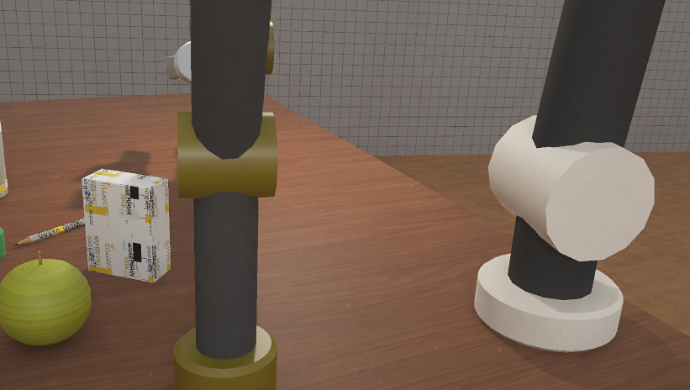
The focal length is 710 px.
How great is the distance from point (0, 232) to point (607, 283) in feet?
1.771

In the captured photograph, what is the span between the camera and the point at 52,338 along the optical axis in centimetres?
50.8

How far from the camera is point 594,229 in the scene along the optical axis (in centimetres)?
53.0

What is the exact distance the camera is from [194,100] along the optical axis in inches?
15.33

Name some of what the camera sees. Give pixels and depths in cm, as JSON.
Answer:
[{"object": "box", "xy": [127, 224], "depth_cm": 61.3}]

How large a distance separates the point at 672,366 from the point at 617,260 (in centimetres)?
209.9

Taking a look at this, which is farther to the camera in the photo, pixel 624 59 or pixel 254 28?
pixel 624 59

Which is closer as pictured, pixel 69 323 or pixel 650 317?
pixel 69 323

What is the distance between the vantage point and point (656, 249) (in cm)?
263.4

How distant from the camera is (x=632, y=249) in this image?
8.599 feet

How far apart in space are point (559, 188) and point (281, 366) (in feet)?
0.781

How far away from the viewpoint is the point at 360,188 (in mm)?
893

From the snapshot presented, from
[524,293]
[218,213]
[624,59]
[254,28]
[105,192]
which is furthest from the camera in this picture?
[105,192]

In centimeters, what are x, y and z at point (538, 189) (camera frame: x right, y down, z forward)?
(14.3, -0.4, 52.6)

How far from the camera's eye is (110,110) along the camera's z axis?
1192 millimetres

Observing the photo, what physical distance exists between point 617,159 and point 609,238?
0.063m

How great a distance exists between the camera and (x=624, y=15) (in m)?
0.493

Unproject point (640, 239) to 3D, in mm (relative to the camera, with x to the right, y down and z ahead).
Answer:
(1127, 171, 2711)
